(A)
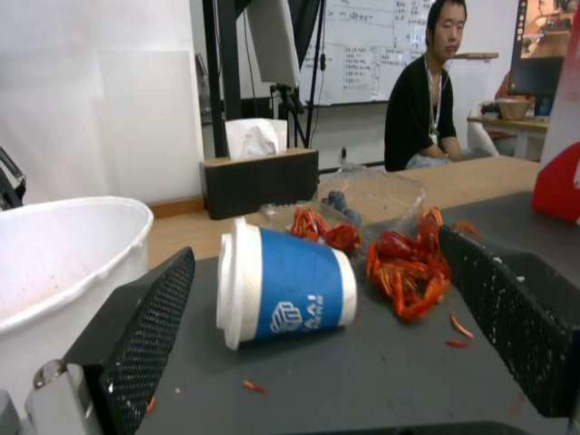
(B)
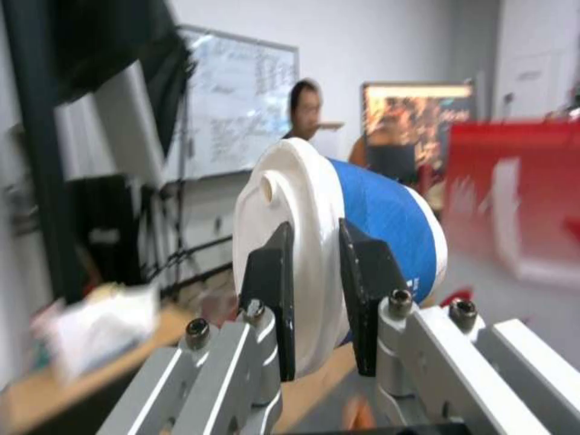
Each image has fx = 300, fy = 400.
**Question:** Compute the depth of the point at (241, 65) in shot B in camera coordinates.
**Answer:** Around 101.1 inches

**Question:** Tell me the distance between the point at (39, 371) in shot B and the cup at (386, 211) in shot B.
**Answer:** Around 18.9 inches

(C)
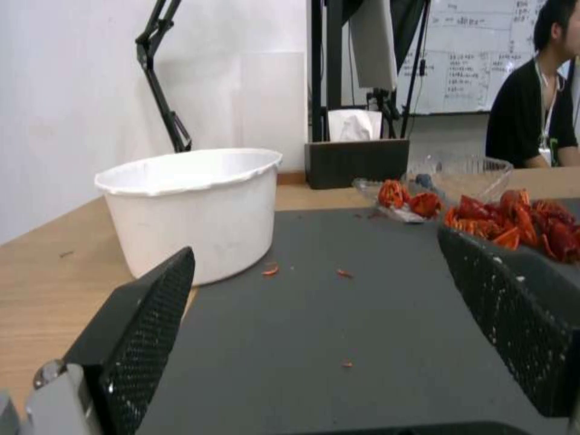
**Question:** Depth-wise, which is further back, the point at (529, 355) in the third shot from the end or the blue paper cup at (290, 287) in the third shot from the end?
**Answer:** The blue paper cup at (290, 287) in the third shot from the end

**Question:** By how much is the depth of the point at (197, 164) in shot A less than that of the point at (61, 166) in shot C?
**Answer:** 7.0 inches

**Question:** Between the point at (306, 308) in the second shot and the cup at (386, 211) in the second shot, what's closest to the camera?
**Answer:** The point at (306, 308) in the second shot

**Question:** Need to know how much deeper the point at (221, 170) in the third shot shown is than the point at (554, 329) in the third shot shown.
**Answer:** Around 16.6 inches

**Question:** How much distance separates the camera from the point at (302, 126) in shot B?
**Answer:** Around 71.7 inches

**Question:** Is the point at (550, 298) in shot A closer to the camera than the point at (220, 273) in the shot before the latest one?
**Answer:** Yes

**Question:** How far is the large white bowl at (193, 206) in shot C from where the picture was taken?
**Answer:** Around 11.5 inches

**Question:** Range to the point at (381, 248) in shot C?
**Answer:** Around 15.5 inches

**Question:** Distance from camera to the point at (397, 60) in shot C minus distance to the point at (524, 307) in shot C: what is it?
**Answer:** Around 45.9 inches

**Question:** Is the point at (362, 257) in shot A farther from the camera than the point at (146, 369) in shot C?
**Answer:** Yes

